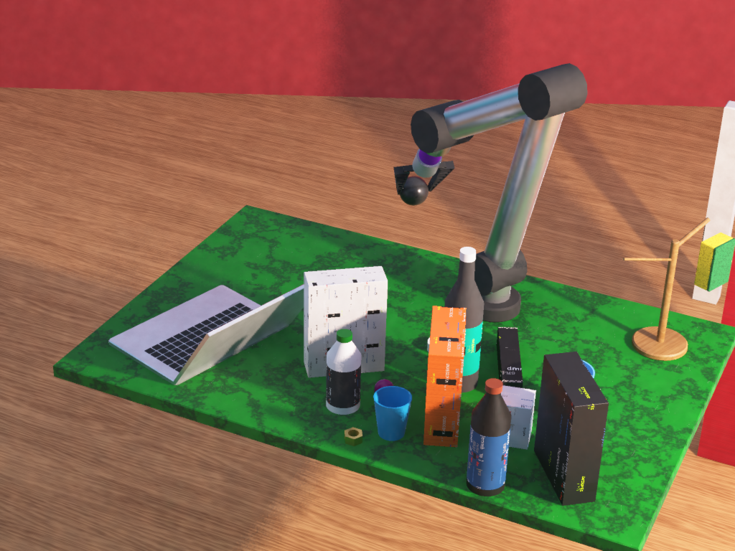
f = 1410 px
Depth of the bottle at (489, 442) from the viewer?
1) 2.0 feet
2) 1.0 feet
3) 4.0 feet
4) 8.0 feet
4
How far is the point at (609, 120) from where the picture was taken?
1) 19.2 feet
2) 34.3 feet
1
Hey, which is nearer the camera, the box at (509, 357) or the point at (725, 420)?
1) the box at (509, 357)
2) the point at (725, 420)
1
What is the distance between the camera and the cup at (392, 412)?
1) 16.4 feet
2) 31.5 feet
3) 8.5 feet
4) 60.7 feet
3
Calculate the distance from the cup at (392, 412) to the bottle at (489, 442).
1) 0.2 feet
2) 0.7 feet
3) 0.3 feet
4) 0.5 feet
2
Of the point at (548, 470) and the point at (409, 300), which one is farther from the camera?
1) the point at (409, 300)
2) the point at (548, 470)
1
